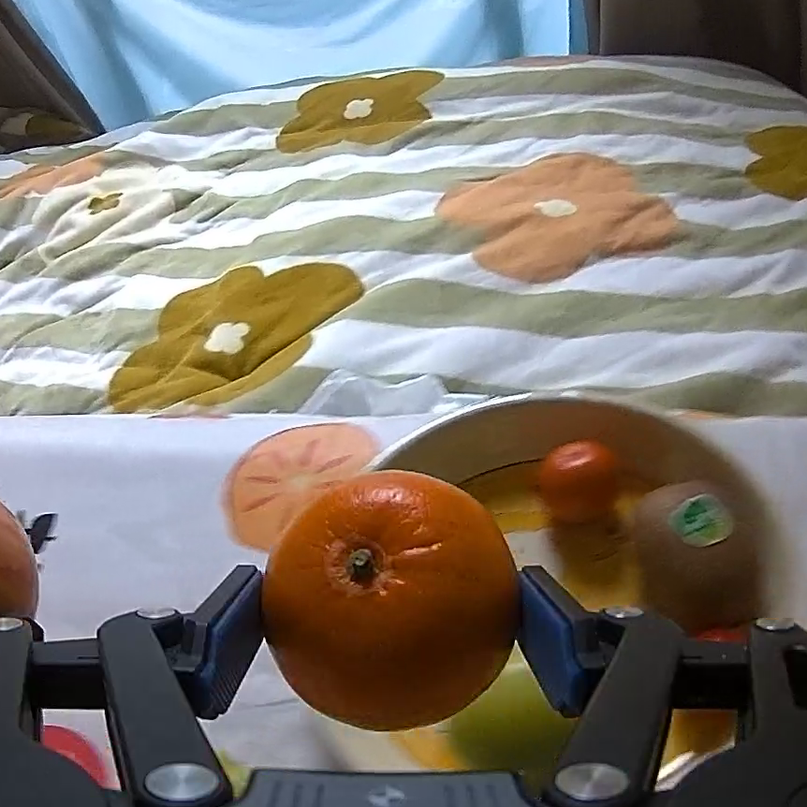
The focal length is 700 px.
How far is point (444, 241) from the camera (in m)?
0.801
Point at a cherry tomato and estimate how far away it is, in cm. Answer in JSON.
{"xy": [579, 478], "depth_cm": 28.9}
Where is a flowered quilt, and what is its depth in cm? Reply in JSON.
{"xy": [657, 229], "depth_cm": 75.6}
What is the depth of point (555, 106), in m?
0.986
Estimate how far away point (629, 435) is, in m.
0.305
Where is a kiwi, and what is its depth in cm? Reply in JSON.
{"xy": [699, 547], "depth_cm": 24.2}
